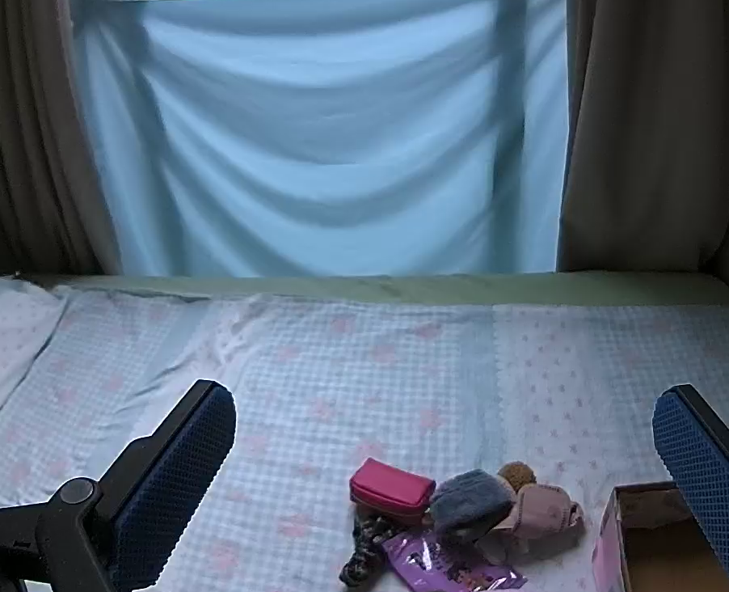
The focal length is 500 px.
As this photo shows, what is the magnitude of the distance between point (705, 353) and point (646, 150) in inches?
15.74

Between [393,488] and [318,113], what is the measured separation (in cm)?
84.1

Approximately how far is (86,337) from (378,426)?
0.688 meters

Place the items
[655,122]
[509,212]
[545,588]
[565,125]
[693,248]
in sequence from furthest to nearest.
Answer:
1. [509,212]
2. [565,125]
3. [693,248]
4. [655,122]
5. [545,588]

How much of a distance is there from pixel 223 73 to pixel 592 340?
995 mm

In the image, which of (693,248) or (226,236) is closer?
(693,248)

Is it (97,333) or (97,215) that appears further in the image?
(97,215)

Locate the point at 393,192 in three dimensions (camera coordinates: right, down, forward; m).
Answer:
(0.069, -0.248, 1.183)

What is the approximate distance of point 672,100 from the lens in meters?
0.727

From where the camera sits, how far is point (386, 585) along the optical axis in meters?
0.528

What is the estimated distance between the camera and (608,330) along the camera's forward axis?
2.704ft

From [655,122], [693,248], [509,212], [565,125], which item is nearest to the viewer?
[655,122]

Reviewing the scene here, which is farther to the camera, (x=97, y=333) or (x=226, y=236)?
(x=226, y=236)

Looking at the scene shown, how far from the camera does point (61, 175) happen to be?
1055 millimetres

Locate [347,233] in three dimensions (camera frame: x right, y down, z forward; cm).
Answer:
(-4.5, -15.8, 126.0)

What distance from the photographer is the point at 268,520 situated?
0.619 meters

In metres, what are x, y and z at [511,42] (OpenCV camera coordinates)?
(0.305, -0.546, 0.941)

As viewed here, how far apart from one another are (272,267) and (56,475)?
815mm

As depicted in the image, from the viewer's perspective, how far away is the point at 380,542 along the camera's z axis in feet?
1.813

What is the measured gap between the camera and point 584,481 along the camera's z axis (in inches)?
23.54

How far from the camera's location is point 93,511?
2.94 inches

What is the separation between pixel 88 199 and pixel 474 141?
0.970 meters

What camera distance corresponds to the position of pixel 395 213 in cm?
121.0
